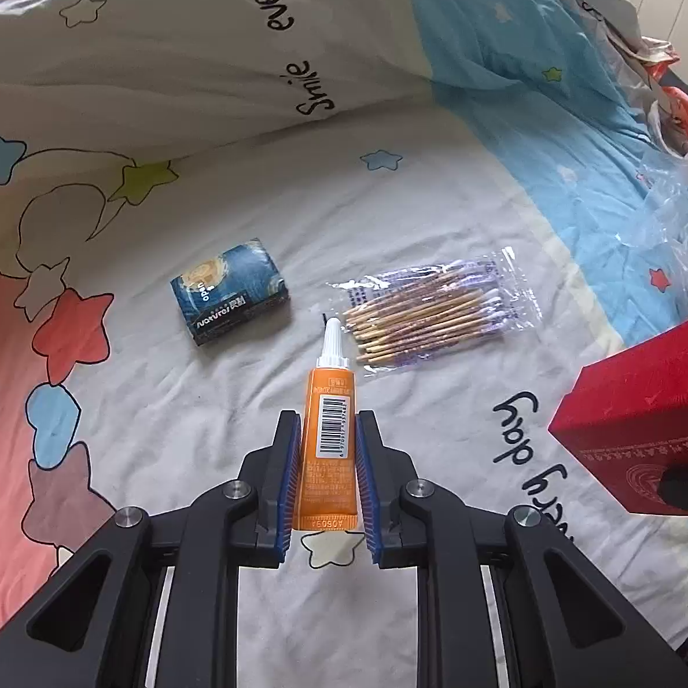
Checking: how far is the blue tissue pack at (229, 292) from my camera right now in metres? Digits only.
0.202
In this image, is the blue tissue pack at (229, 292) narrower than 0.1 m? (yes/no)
yes
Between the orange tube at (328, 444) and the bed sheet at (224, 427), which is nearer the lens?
orange tube
